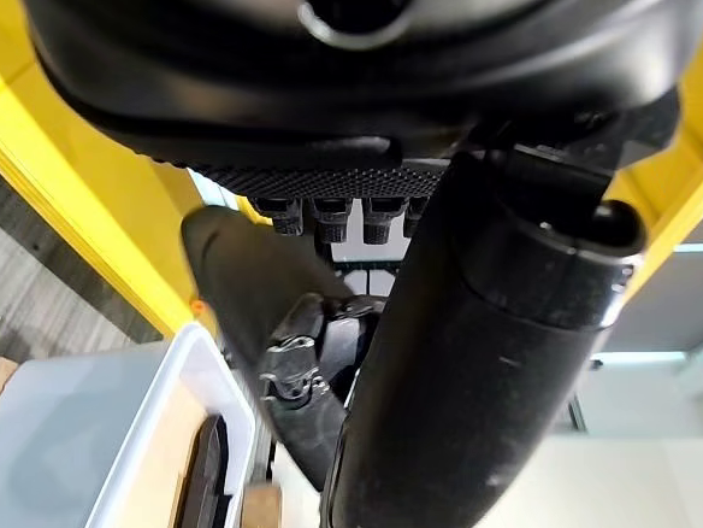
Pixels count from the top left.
depth from camera for the surface at x=57, y=273
Use m. Digits only. Answer: 0.882
depth from camera for the surface at x=372, y=469
Use m. Digits only. Answer: 0.094
depth from camera for the surface at x=466, y=480
Use m. Digits only. Answer: 0.085
depth from camera for the surface at x=99, y=321
Use m. Digits only. Answer: 1.009
depth from camera for the surface at x=387, y=315
Use m. Digits only. Answer: 0.082
depth from camera for the surface at x=405, y=475
Use m. Digits only. Answer: 0.089
The surface at x=226, y=394 is how far from the camera in m? Digits only. Answer: 0.777
